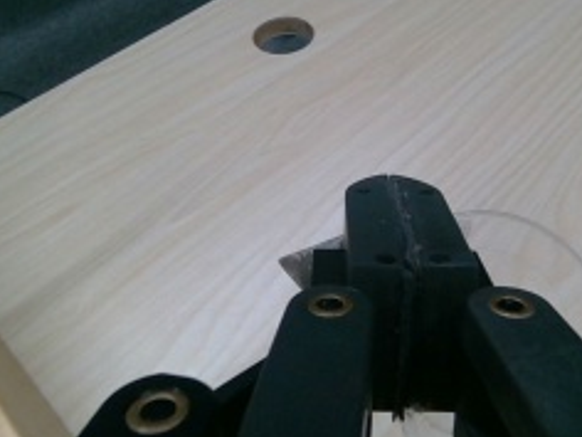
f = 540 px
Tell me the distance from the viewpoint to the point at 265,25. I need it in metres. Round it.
around 0.45 metres
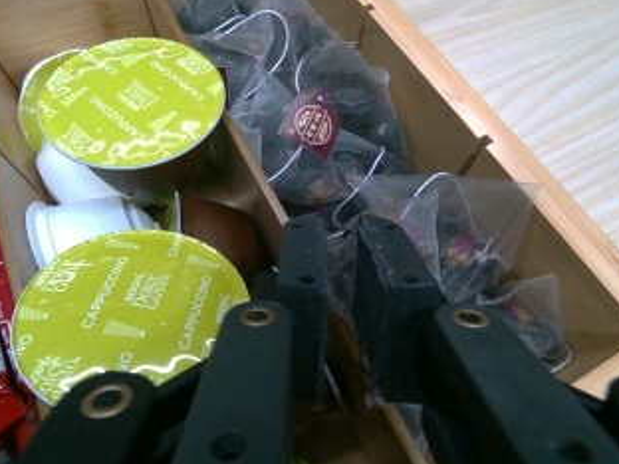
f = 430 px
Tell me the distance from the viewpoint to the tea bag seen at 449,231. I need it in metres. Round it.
around 0.14 metres
